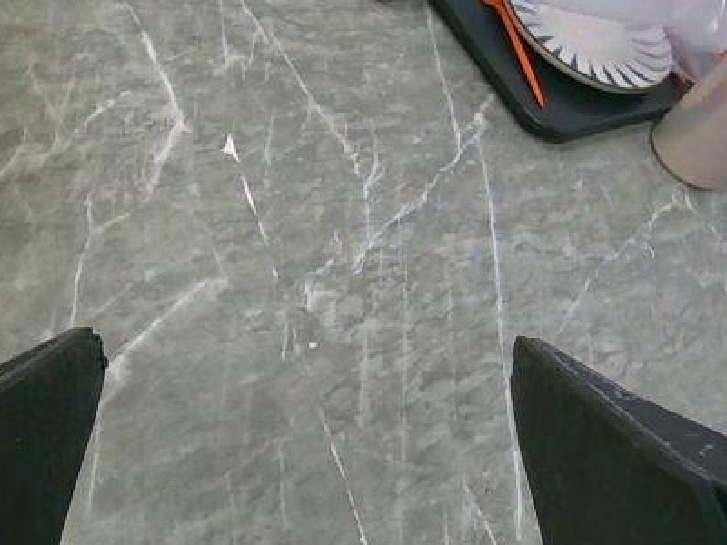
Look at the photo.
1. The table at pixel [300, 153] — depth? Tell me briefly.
The table at pixel [300, 153] sits about 53.8 cm away.
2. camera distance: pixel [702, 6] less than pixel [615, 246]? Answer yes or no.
no
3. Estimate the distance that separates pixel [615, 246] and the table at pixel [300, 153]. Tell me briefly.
It comes to 27.7 cm.
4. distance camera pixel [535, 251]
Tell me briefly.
About 57.1 cm.
